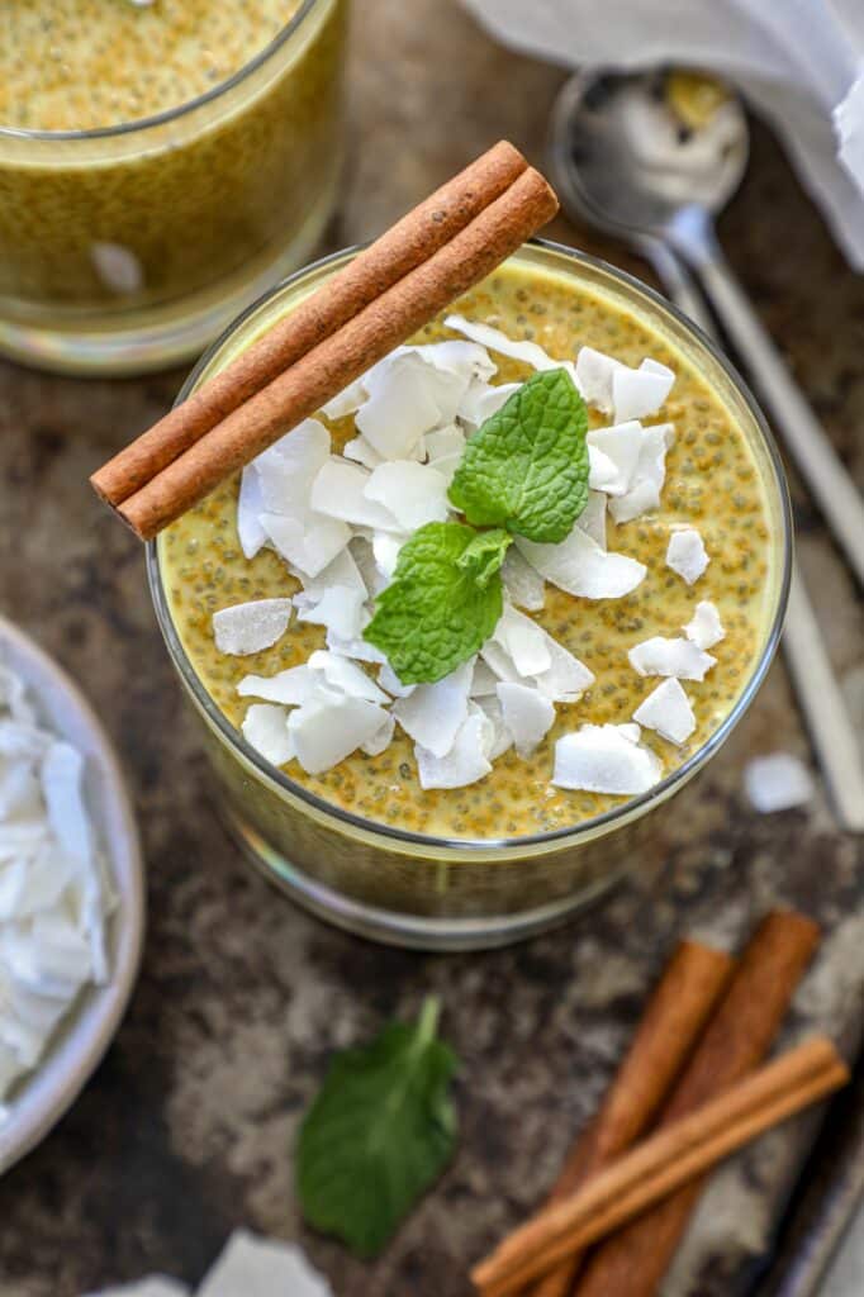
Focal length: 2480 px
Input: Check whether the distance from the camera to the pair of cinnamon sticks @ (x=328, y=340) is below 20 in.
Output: yes
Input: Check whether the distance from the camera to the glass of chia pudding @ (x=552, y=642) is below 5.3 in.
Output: no
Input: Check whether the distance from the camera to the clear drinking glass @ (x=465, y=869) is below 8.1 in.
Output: no
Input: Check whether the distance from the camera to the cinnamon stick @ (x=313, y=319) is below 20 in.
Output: yes
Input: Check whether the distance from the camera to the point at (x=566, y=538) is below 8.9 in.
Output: no
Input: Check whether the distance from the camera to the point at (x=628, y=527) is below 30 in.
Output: yes
